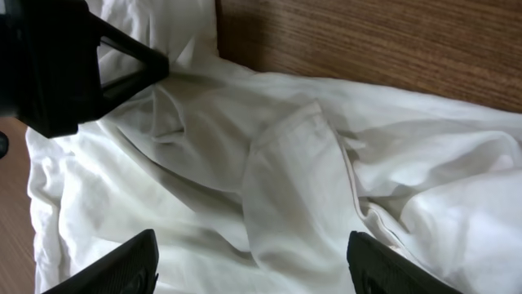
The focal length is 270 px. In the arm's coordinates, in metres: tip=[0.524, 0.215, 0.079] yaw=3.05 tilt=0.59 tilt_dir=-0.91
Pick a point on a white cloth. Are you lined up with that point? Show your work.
White cloth: pixel (258, 163)
Where the gripper would land: (307, 203)
Offset right in the picture ≈ -0.031 m
Offset up in the picture ≈ 0.022 m
Picture right, in the arm's axes = (cos(yaw), sin(yaw)) = (cos(3.05), sin(3.05)) = (-0.996, 0.091)
Picture up, in the arm's axes = (-sin(yaw), cos(yaw)) = (-0.091, -0.996)
Move = offset right · picture right + offset up · picture up = -0.031 · (-0.996, 0.091) + 0.022 · (-0.091, -0.996) = (0.029, -0.025) m
Goal = tip + move = (0.524, 0.215) + (0.029, -0.025) = (0.553, 0.190) m
Distance to move = √(0.029² + (-0.025)²) = 0.038 m
Lined up (within 0.02 m)? 0.038 ≥ 0.02, so no
